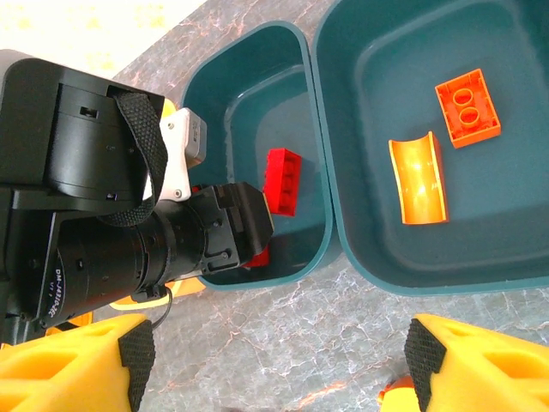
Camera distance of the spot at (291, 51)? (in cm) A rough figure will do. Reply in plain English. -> The camera sees the spot at (291, 51) at a depth of 34 cm.
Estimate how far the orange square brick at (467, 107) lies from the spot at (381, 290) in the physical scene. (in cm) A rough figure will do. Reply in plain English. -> The distance separating the spot at (381, 290) and the orange square brick at (467, 107) is roughly 16 cm.
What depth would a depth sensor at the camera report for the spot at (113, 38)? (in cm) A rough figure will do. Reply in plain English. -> In camera coordinates, the spot at (113, 38) has a depth of 53 cm.
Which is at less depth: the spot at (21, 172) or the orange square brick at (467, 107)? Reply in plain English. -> The nearer to the camera, of the spot at (21, 172) and the orange square brick at (467, 107), is the spot at (21, 172).
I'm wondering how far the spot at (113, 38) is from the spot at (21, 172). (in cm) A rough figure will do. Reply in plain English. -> The spot at (21, 172) and the spot at (113, 38) are 50 cm apart.
